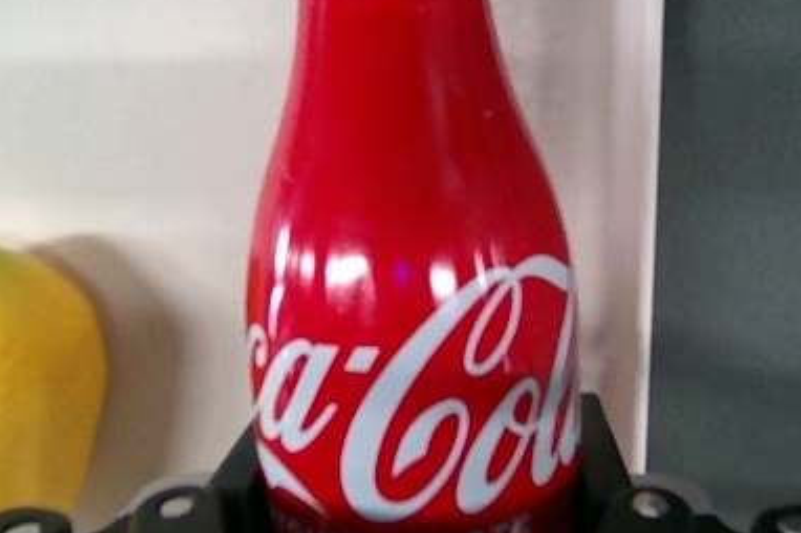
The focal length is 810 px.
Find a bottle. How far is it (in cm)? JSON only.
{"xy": [412, 309], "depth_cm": 10.1}
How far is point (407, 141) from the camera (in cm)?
10.4
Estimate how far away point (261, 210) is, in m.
0.114
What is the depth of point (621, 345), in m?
0.178
